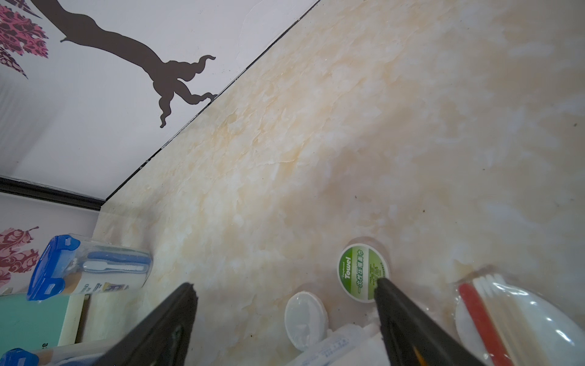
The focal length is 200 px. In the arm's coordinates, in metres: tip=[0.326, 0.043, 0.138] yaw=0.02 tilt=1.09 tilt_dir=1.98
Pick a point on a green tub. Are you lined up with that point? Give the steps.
Green tub: at (363, 272)
Where the gripper would land if lowered vertically: (367, 295)
Offset right in the image: about -0.001 m
Offset up in the image: about 0.018 m
Image right, in the arm's axes = (cos(yaw), sin(yaw)) = (cos(0.02), sin(0.02)) = (1.000, 0.020)
Image up, in the arm's axes = (-sin(yaw), cos(yaw)) = (-0.020, 1.000)
Move = offset right * image right + offset up * image up = -0.001 * (1.000, 0.020) + 0.018 * (-0.020, 1.000) = (-0.001, 0.018) m
New position = tip + move = (0.326, 0.043) + (-0.001, 0.018) = (0.325, 0.061) m
Distance to move = sqrt((-0.001)^2 + 0.018^2) = 0.018 m
Lined up (within 0.02 m)? 0.018 < 0.02, so yes
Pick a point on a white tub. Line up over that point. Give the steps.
White tub: at (305, 320)
Where the gripper would land if lowered vertically: (367, 295)
Offset right in the image: about -0.063 m
Offset up in the image: about -0.021 m
Image right, in the arm's axes = (cos(yaw), sin(yaw)) = (cos(0.02), sin(0.02)) = (1.000, 0.020)
Image up, in the arm's axes = (-sin(yaw), cos(yaw)) = (-0.020, 1.000)
Move = offset right * image right + offset up * image up = -0.063 * (1.000, 0.020) + (-0.021) * (-0.020, 1.000) = (-0.063, -0.022) m
New position = tip + move = (0.326, 0.043) + (-0.063, -0.022) = (0.263, 0.021) m
Distance to move = sqrt((-0.063)^2 + (-0.022)^2) = 0.067 m
Lined up to begin with (within 0.02 m)? 0.067 >= 0.02, so no
